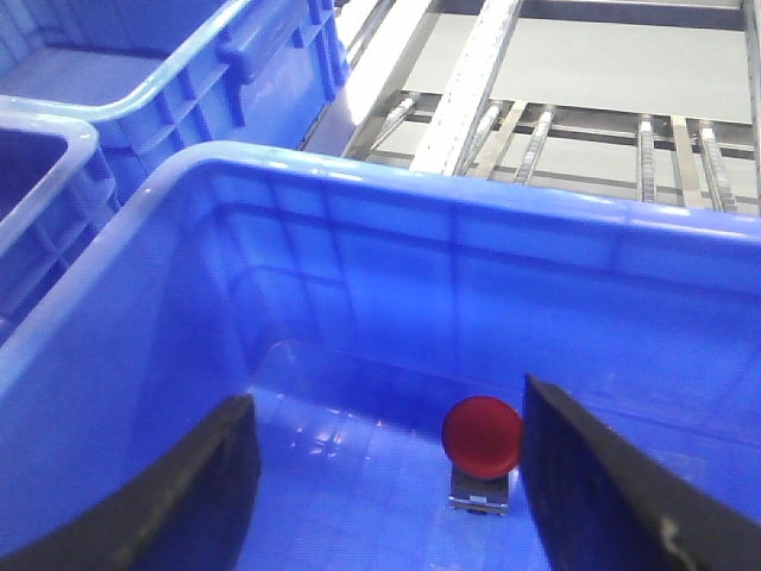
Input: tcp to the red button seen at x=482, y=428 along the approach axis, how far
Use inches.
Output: 5.3 in
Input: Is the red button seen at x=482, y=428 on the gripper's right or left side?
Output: Right
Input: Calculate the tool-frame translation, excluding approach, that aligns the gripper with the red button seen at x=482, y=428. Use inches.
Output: Right 1.8 in and down 3.7 in
